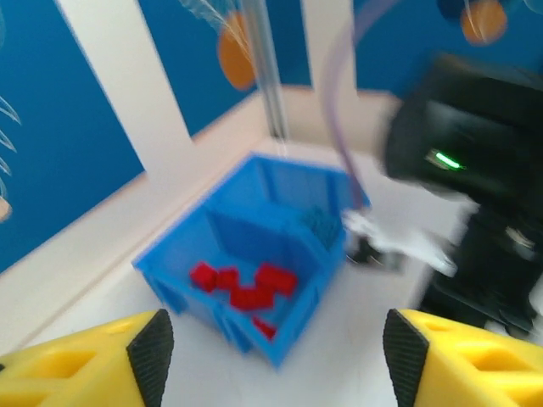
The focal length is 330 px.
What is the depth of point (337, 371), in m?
0.41
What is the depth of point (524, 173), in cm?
17.0
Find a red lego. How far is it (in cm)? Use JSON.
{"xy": [277, 279], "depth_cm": 51.8}
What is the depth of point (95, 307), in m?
0.57
